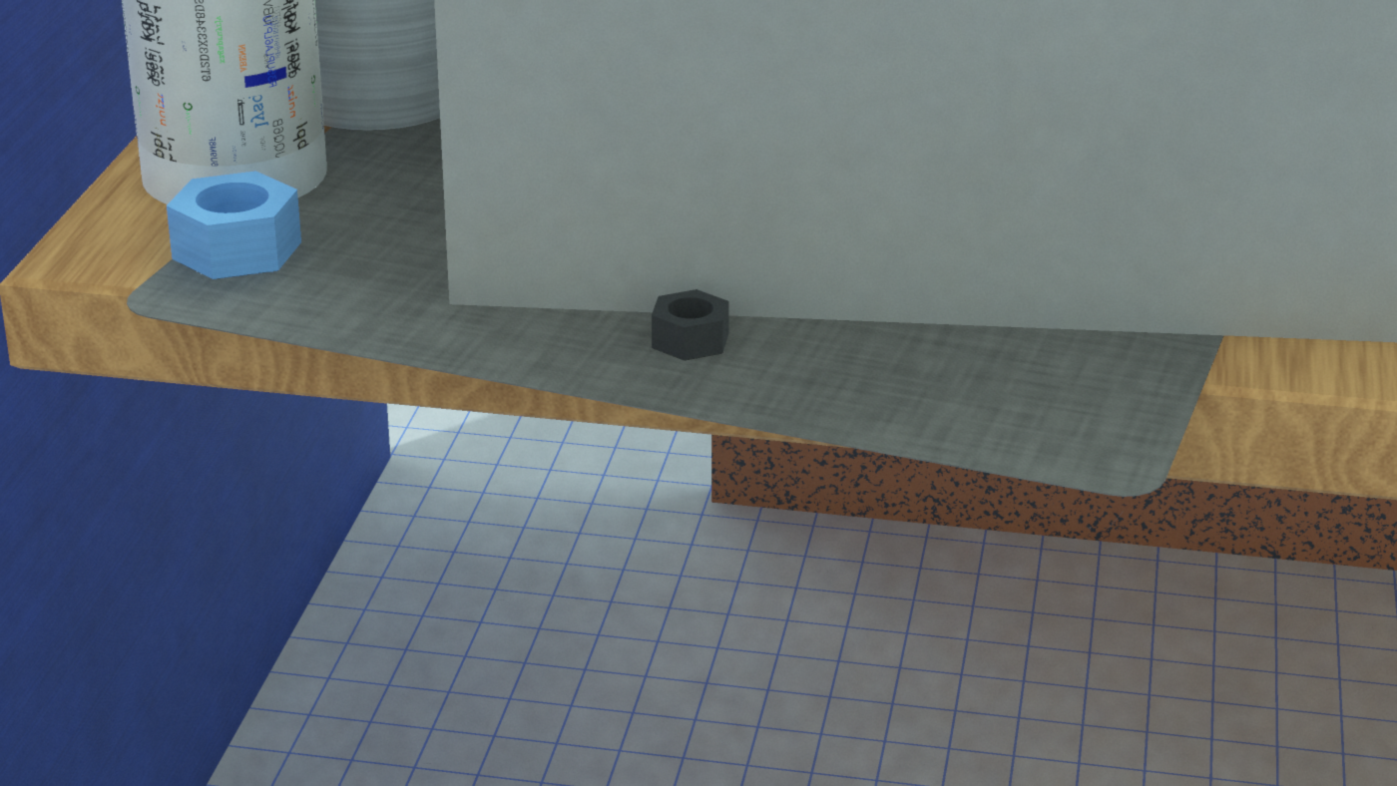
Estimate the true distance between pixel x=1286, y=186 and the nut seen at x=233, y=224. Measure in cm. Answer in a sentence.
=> The actual distance between pixel x=1286, y=186 and the nut seen at x=233, y=224 is close to 28.6 cm.
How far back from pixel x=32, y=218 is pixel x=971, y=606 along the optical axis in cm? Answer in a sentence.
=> The range offset of pixel x=971, y=606 beyond pixel x=32, y=218 is 57.2 cm.
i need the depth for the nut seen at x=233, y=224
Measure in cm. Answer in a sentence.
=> The depth at the nut seen at x=233, y=224 is 73.1 cm.
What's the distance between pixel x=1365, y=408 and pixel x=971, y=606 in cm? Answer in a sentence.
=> Pixel x=1365, y=408 and pixel x=971, y=606 sit about 135.9 cm from each other.
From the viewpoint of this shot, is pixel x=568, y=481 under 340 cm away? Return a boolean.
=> true
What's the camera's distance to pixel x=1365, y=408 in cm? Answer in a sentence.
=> Seen from the camera, pixel x=1365, y=408 lies at a depth of 68.0 cm.
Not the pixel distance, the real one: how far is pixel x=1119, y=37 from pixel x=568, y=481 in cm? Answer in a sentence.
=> The distance from pixel x=1119, y=37 to pixel x=568, y=481 is 154.3 cm.
